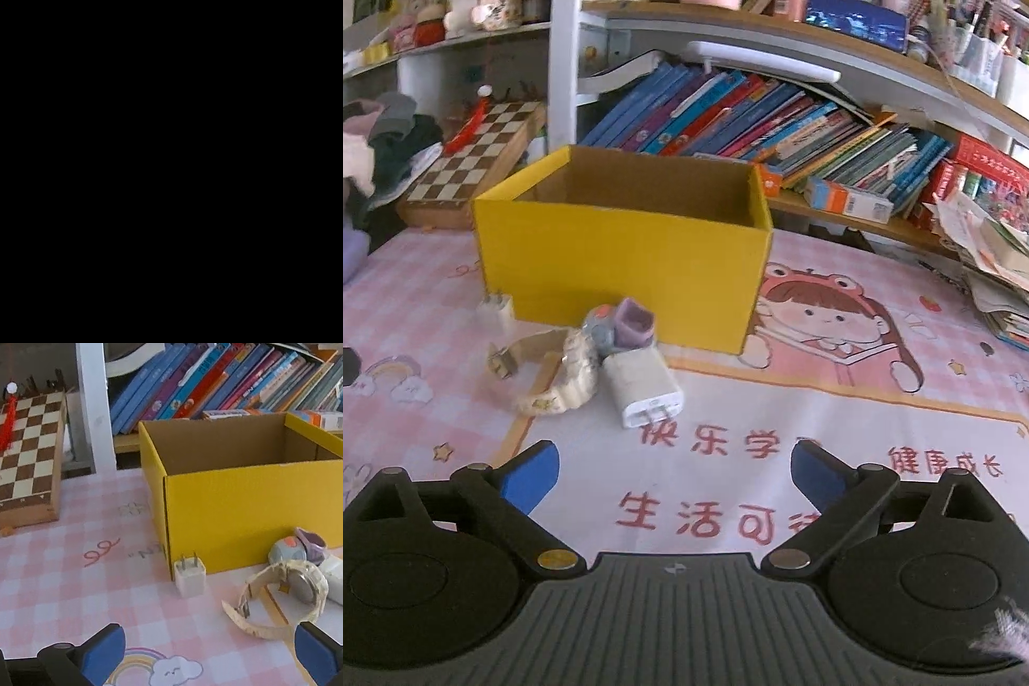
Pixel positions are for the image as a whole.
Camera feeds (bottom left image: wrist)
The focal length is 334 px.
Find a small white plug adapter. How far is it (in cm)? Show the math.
Position in the image: (190, 576)
Endpoints: (186, 557), (194, 596)
Apparent span = √((194 - 186)² + (596 - 557)²) = 40 px
Real span ≈ 3.9 cm
Distance from the camera = focal length × real span / apparent span = 334 × 3.9 / 40 = 32.6 cm
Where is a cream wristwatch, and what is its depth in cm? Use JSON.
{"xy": [286, 597], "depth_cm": 33.2}
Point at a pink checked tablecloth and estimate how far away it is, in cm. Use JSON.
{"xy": [40, 561], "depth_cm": 37.6}
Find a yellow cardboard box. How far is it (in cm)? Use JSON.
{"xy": [263, 512], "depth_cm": 33.0}
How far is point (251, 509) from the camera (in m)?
0.325
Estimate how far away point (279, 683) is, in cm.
25.0
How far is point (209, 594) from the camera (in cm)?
33.5
